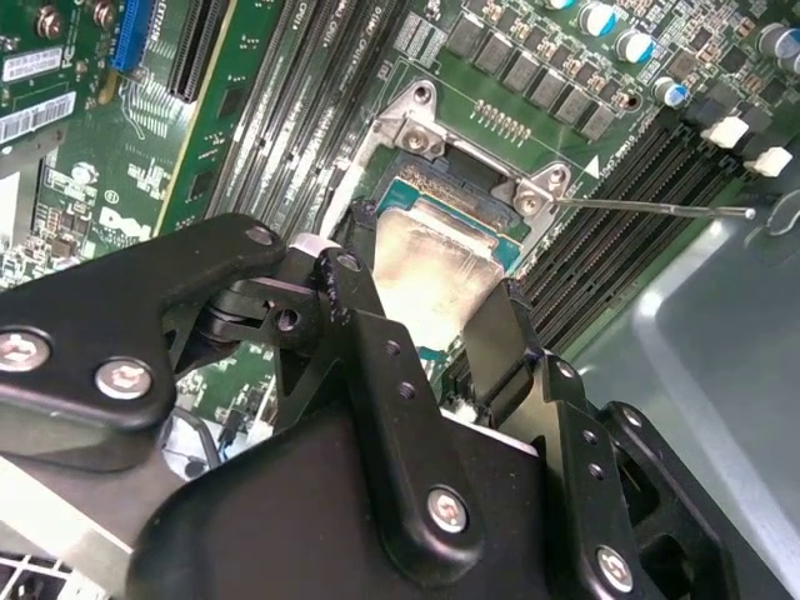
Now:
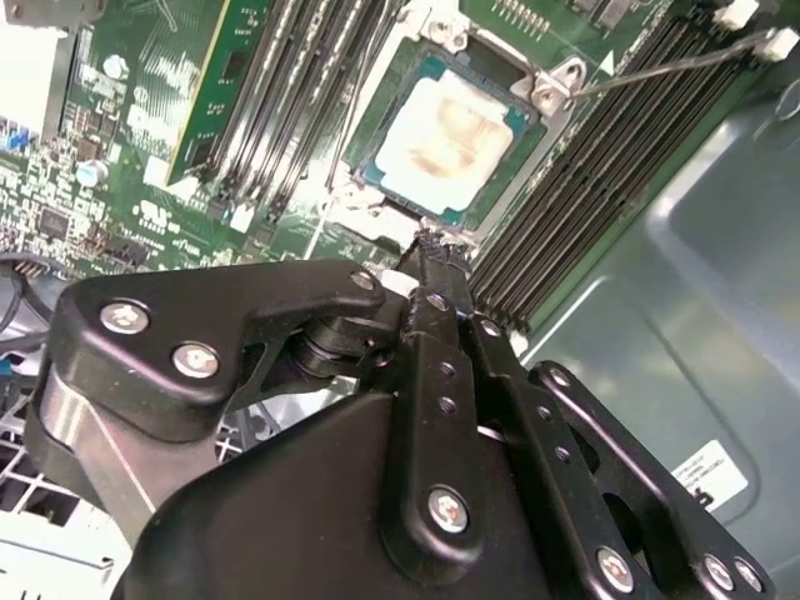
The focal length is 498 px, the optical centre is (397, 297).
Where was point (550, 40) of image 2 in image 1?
[532, 146]
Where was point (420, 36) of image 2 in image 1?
[395, 146]
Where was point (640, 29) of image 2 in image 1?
[627, 135]
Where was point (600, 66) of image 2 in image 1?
[585, 170]
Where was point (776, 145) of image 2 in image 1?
[767, 260]
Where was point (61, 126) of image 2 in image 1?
[34, 226]
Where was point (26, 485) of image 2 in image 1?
[11, 570]
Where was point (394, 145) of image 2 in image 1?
hidden
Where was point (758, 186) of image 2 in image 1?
[746, 304]
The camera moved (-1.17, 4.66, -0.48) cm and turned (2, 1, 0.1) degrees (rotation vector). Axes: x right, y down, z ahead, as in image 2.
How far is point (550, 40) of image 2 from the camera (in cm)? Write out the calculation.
In image 1: (532, 146)
Lens distortion: small
Without the rotation = (532, 146) rotated by (-2, -1, -0.1) degrees = (521, 165)
Shift in y = 165 - 40 = 125 px
Pixels from centre = 165 - 297 = -132 px
Depth = (focal length * move down - pixels from centre * move ahead) / shift = (498 * 4.66 - (-132) * (-0.48)) / 125 = (2320.68 - 63.36) / 125 = 2257.32 / 125 = 18.1 cm
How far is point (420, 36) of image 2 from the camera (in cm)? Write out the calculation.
In image 1: (395, 146)
Lens distortion: small
Without the rotation = (395, 146) rotated by (-2, -1, -0.1) degrees = (386, 165)
Shift in y = 165 - 36 = 129 px
Pixels from centre = 165 - 297 = -132 px
Depth = (focal length * move down - pixels from centre * move ahead) / shift = (498 * 4.66 - (-132) * (-0.48)) / 129 = (2320.68 - 63.36) / 129 = 2257.32 / 129 = 17.5 cm
